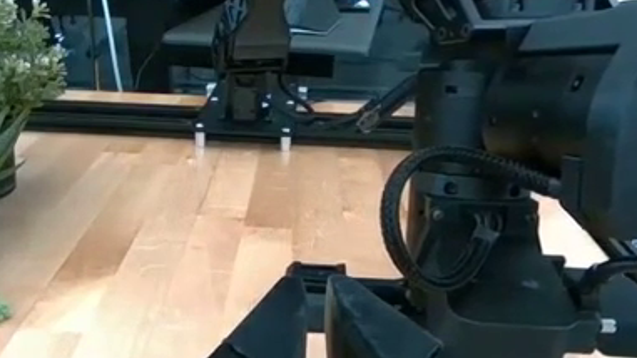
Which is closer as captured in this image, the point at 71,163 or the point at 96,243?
the point at 96,243

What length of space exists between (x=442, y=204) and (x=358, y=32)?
0.86 metres

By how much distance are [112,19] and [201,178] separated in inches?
19.97

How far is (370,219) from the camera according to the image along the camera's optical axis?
1.755 ft

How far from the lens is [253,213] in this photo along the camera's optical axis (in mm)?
531

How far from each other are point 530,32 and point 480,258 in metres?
0.09

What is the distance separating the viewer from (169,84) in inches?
39.41

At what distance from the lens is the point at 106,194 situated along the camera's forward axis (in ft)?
1.78

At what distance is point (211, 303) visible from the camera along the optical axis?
40.0 centimetres

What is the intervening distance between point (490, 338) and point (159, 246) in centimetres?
32.8

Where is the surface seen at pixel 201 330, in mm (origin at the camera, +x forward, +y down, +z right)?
(374, 107, -84)

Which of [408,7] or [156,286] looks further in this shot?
[156,286]

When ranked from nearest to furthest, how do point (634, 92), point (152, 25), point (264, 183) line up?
1. point (634, 92)
2. point (264, 183)
3. point (152, 25)

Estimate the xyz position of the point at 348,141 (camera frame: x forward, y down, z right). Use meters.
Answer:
(0.695, -0.047, 0.035)

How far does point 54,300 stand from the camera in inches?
15.27

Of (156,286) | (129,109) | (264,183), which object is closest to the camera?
(156,286)

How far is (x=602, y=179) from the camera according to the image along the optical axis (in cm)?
17.7

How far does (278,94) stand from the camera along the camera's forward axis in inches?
28.62

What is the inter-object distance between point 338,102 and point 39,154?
16.24 inches

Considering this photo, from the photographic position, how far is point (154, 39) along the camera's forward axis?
0.96 meters

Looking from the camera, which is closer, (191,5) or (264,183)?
(264,183)

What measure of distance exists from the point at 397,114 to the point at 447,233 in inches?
19.91

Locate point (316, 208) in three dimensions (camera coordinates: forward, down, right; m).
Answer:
(0.548, 0.030, -0.003)
